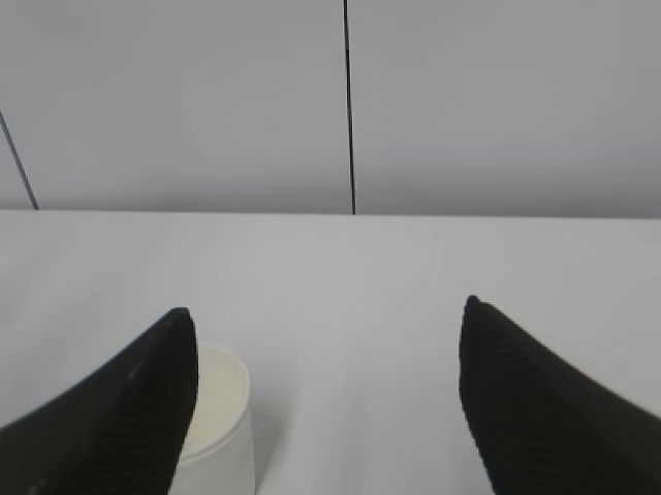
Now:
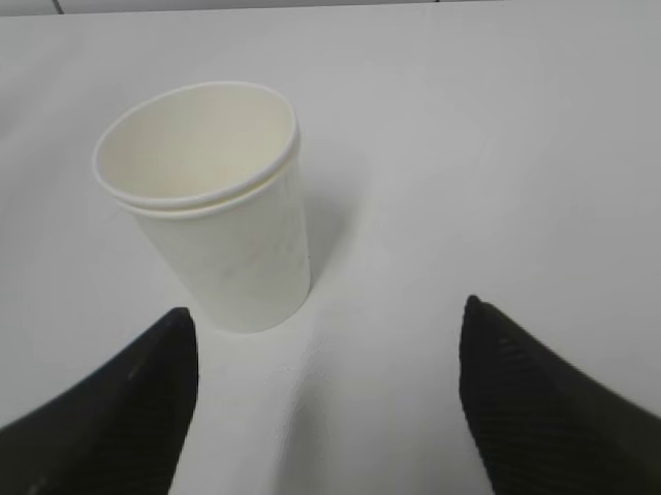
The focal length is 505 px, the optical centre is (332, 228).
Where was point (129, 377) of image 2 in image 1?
on the gripper
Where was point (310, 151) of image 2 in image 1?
[255, 359]
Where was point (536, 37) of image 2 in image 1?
[425, 256]
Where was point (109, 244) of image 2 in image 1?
hidden
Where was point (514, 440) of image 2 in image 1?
on the gripper
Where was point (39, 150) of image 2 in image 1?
[23, 358]
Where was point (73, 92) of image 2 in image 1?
[51, 297]
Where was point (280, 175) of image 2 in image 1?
[238, 430]
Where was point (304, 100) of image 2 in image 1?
[250, 309]
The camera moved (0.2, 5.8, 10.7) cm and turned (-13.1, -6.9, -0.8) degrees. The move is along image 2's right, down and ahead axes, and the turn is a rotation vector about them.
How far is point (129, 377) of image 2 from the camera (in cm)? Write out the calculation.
Same point in image 1: it moves with the camera, so can't triangulate
Estimated depth ≈ 8.6 cm
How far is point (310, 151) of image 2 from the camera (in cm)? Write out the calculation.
Same point in image 1: (255, 359)
Lens distortion: small
Corrected for the turn = (255, 359) rotated by (13.1, 6.9, 0.8) degrees = (317, 239)
Parallax in y = 239 − 151 = 88 px
Pixels from centre = 239 − 228 = 11 px
Depth = (focal length × move down − pixels from centre × move ahead) / parallax = (505 × 5.8 − 11 × 10.7) / 88 = (2929 − 117.7) / 88 = 2811.3 / 88 = 31.9 cm
